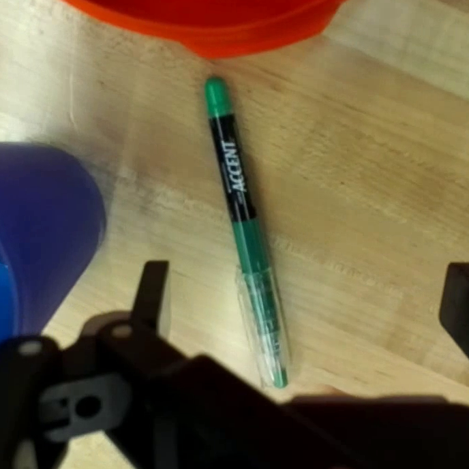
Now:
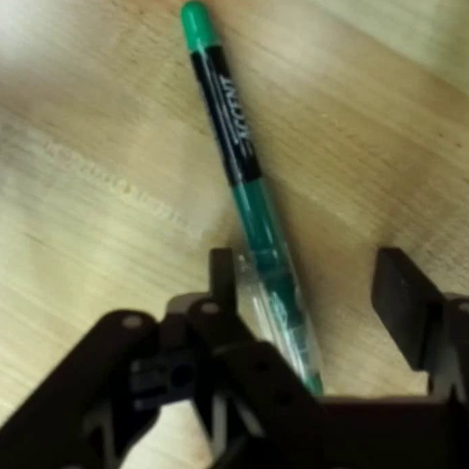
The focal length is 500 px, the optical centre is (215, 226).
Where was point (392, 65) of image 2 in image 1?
[460, 108]
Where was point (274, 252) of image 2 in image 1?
moved
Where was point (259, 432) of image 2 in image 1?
on the gripper
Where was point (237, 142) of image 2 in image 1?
moved
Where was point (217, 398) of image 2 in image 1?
on the gripper
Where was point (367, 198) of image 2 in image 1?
[448, 216]
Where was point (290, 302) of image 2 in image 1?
moved
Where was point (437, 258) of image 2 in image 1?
out of view
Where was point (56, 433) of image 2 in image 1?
on the gripper
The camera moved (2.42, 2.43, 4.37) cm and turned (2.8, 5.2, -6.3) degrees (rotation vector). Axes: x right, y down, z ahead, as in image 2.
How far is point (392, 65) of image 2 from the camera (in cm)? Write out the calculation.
Same point in image 1: (460, 108)
Lens distortion: small
Corrected for the turn = (460, 108) rotated by (-2.8, -5.2, 6.3) degrees = (414, 161)
Shift in y = 161 − 65 = 96 px
Pixels from centre = 161 − 226 = -65 px
Depth = (focal length × move down − pixels from centre × move ahead) ÷ shift = (500 × 2.43 − (-65) × 4.37) ÷ 96 = (1215 − (-284.05)) ÷ 96 = 1499.05 ÷ 96 = 15.6 cm
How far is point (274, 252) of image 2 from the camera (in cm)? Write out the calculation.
Same point in image 1: it moved, so can't triangulate
Depth by eye ≈ 15.8 cm
